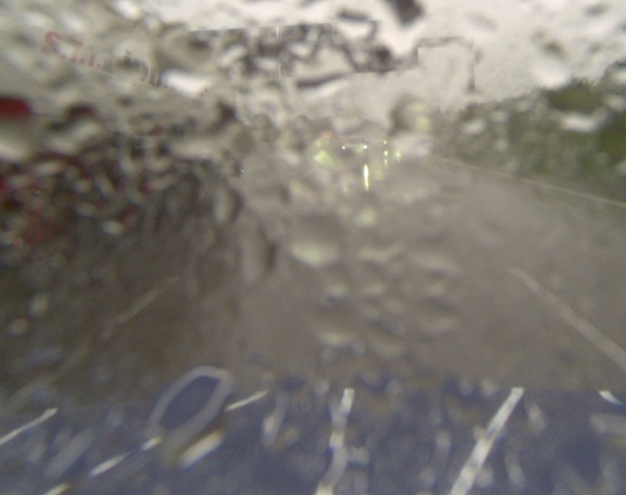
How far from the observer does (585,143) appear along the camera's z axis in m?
14.2

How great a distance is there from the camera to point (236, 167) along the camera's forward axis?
45.9 ft

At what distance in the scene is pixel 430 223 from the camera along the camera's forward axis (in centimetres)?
949

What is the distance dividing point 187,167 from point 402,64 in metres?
27.7

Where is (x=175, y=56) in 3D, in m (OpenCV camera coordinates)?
(-2.79, -3.87, 9.80)

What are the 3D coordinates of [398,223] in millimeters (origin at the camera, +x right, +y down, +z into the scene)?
(1656, -476, 9499)

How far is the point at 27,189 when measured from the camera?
5643 mm

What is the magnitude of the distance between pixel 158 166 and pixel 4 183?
4.12 metres

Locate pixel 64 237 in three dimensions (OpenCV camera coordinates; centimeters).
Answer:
(-275, -15, 590)

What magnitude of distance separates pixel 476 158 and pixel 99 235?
918 inches

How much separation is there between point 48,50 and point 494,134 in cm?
2525

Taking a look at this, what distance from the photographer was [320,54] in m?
34.2

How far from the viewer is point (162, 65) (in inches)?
323

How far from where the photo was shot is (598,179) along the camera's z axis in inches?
498

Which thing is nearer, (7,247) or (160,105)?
(7,247)

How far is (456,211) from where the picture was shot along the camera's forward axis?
1028cm

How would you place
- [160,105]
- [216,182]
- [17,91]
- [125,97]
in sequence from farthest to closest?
[216,182], [160,105], [125,97], [17,91]

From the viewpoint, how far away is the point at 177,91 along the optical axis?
28.4ft

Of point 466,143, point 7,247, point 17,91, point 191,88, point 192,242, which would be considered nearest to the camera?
point 17,91

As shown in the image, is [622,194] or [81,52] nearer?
[81,52]

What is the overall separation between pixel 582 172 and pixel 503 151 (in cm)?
831

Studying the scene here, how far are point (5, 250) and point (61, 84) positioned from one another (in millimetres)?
1821

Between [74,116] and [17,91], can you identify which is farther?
[74,116]
